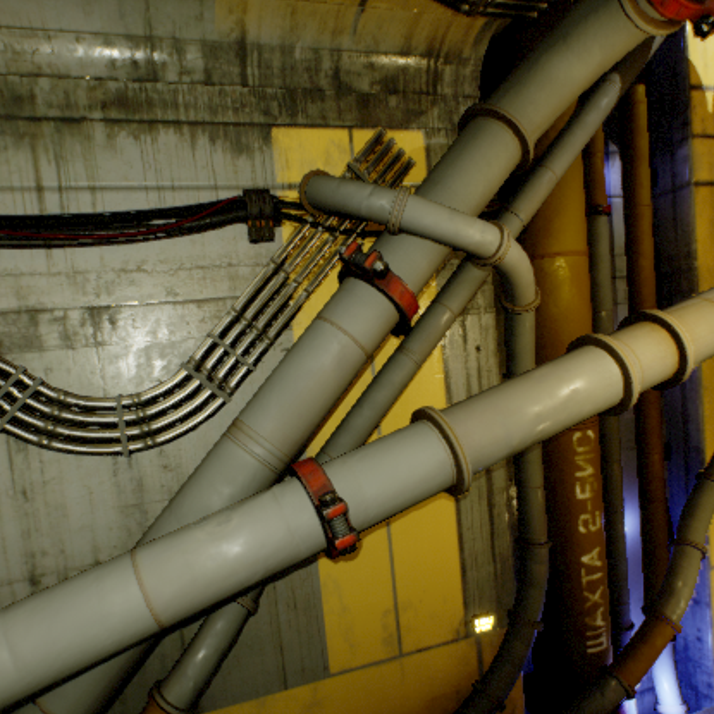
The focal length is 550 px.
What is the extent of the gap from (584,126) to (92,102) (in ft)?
12.8

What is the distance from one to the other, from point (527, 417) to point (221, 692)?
3.20 meters

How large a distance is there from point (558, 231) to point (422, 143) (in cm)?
141

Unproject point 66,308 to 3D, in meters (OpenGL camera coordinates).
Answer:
(-2.06, 0.33, -3.88)

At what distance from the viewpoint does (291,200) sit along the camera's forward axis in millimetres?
4416

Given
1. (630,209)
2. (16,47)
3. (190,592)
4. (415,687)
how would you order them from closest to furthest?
1. (190,592)
2. (16,47)
3. (415,687)
4. (630,209)

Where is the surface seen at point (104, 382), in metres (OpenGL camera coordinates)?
(-1.84, -0.20, -3.94)

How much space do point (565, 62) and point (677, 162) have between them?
2.58m

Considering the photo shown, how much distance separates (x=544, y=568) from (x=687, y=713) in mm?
2705

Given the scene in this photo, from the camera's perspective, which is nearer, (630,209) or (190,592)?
(190,592)

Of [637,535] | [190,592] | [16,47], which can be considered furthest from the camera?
[637,535]

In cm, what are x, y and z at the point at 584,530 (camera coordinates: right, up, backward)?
(209, -162, -502)

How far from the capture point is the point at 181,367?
13.2ft

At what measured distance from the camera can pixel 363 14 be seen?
434 cm

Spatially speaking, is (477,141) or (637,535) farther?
(637,535)

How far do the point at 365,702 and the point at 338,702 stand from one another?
25 cm

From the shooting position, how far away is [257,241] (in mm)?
4304

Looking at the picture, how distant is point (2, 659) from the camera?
2.63 meters

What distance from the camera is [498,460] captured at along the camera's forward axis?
3.69 meters

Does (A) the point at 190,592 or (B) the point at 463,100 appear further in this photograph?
(B) the point at 463,100

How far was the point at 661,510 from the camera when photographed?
5.71 m

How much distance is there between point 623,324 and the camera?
177 inches

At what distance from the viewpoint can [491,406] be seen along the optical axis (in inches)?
145
